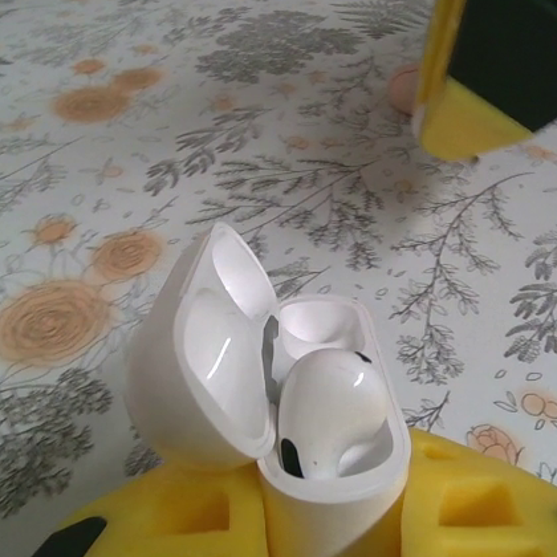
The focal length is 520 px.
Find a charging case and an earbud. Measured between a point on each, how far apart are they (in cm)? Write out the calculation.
Charging case: at (216, 346), depth: about 7.0 cm
Earbud: at (334, 402), depth: about 6.7 cm
Gap in the image plane: about 1.7 cm
Depth gap = 7.0 - 6.7 = 0.3 cm
Total distance = sqrt(gap in the image plane^2 + depth gap^2) = sqrt(1.7^2 + 0.3^2) = 1.7 cm
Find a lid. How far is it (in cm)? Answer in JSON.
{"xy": [195, 395], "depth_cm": 5.6}
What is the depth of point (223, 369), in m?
0.067
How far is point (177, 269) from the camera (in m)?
0.085
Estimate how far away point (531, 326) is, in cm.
20.4
